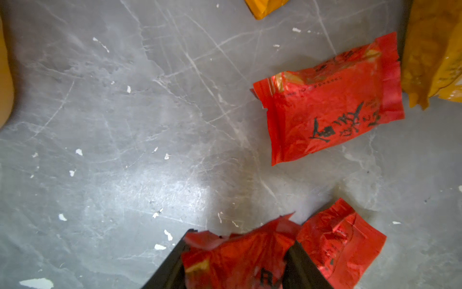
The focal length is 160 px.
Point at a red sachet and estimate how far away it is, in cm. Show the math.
Location: (326, 102)
Edge pixels: (267, 123), (400, 76)
Size in pixels = √((400 − 267)² + (123 − 76)²) = 141 px
Actual size ≈ 8.6 cm
Depth = focal length × actual size / size in pixels = 160 × 8.6 / 141 = 9.8 cm
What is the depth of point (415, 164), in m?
0.146
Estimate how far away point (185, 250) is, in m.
0.075
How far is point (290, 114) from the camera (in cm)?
10.0
